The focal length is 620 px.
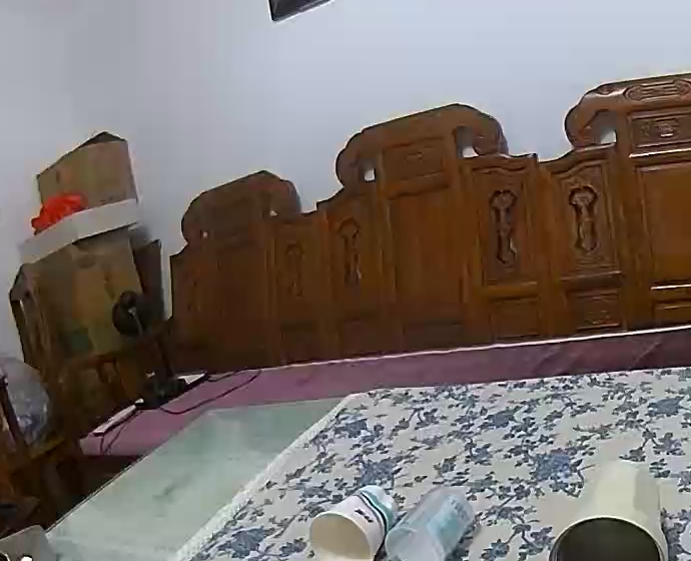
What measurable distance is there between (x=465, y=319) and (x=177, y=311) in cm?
116.2

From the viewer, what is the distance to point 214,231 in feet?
7.241

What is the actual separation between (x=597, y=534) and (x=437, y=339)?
52.13 inches

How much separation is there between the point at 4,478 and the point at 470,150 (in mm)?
1567

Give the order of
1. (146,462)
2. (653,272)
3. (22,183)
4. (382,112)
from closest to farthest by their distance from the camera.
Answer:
(146,462), (653,272), (382,112), (22,183)

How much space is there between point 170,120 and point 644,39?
1672 millimetres

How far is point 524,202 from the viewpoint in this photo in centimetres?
161.1

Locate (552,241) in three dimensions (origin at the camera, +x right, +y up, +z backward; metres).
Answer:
(0.535, 0.111, -1.565)

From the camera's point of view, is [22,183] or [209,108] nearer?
[209,108]

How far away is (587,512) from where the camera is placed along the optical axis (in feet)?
1.319

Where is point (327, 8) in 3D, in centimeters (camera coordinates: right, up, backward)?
(-10.5, 88.0, -187.5)

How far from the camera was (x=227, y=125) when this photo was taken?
2.155 m

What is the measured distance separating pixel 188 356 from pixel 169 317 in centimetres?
21.0

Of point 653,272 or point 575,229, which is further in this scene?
point 575,229

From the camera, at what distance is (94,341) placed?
6.833 ft

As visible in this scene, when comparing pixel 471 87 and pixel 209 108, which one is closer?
pixel 471 87

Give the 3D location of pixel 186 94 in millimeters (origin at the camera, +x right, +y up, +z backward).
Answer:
(-627, 712, -2231)

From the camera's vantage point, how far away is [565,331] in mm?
1535

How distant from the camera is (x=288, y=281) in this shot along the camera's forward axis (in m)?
2.024

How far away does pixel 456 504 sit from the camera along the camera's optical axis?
1.806ft

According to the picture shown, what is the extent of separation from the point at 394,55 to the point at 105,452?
4.650 ft

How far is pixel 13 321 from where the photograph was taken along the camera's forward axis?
2269 mm

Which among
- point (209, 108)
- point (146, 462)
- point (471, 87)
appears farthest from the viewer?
point (209, 108)
